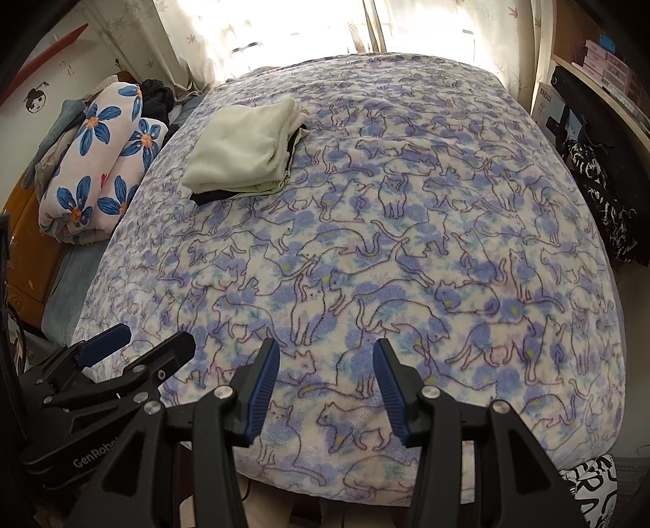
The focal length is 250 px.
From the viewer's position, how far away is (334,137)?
1.850 ft

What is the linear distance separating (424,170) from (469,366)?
0.40 meters

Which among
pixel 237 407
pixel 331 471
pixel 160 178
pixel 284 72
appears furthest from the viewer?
pixel 284 72

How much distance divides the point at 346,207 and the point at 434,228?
0.17m

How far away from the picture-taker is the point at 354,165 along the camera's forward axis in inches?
19.99

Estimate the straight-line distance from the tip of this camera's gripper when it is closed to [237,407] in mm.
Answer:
63

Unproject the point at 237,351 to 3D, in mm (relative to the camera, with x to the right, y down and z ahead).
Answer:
(-146, 120, 381)

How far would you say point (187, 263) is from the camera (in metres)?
0.50

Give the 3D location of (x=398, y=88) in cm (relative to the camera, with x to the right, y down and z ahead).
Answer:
(23.8, -62.6, 61.3)

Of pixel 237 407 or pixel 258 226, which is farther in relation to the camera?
pixel 258 226

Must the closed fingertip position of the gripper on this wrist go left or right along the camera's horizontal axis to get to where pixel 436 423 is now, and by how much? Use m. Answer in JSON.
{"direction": "right", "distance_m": 0.035}

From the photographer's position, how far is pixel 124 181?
656mm

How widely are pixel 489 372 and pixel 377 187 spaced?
0.39 m

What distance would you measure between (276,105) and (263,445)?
74.5 centimetres

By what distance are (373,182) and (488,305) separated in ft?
1.06

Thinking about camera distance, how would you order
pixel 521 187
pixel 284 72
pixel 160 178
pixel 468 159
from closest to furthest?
pixel 521 187
pixel 468 159
pixel 160 178
pixel 284 72

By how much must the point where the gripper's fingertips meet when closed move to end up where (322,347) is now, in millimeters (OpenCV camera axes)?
(-6, 64, 229)

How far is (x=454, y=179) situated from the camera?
0.44 metres

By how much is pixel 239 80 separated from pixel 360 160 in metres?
1.08

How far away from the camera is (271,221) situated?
492 mm

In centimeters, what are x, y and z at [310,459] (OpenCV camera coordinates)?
(-2.0, 24.1, 27.0)

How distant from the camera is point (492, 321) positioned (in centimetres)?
31.8

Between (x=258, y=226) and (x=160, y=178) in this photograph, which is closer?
(x=258, y=226)

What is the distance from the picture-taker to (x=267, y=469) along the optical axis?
272 mm

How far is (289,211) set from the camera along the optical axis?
0.49 meters

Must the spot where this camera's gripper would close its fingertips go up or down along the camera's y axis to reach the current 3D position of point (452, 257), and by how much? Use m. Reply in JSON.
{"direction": "up", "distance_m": 0.074}
